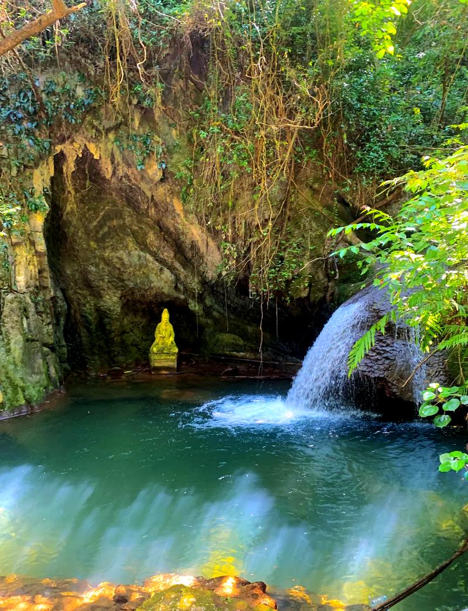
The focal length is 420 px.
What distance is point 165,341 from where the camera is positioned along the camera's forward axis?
28.2 ft

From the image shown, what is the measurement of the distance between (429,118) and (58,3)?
270 inches

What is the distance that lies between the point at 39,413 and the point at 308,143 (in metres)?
6.37

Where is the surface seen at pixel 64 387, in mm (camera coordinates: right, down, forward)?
(-3038, 1474, 7551)

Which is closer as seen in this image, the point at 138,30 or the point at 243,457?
the point at 243,457

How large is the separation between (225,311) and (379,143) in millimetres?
4345

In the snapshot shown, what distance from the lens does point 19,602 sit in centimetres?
251

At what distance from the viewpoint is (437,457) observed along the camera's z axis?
4.55m

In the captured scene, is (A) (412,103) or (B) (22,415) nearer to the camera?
(B) (22,415)

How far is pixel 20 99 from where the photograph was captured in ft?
23.1

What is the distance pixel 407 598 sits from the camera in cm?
260

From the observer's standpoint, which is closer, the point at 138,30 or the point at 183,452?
the point at 183,452

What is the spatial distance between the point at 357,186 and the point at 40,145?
561 centimetres

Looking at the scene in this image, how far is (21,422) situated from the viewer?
6.00m

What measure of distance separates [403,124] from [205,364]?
5961 millimetres

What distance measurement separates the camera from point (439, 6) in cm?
698

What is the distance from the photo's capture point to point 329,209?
7.75 meters

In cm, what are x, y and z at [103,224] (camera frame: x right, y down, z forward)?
(-263, -163, 846)

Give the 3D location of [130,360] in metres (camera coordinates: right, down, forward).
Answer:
(-2.21, 1.17, 9.02)

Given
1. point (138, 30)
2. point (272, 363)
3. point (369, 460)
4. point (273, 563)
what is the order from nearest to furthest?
point (273, 563)
point (369, 460)
point (138, 30)
point (272, 363)

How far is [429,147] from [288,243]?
9.34 ft

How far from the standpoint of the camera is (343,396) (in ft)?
19.7

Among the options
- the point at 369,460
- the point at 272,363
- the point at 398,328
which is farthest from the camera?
the point at 272,363
